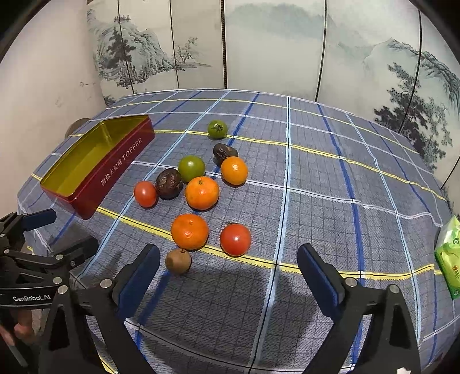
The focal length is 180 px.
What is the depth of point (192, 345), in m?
0.114
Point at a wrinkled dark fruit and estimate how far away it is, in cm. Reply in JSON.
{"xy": [168, 185], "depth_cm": 21.3}
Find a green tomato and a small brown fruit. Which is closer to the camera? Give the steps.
Green tomato: pixel (192, 167), depth: about 22.7 cm
Small brown fruit: pixel (178, 261), depth: about 15.0 cm
Compare the depths: 15.0 < 22.7
Answer: small brown fruit
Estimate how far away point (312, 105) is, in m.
0.472
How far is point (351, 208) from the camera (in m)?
0.205
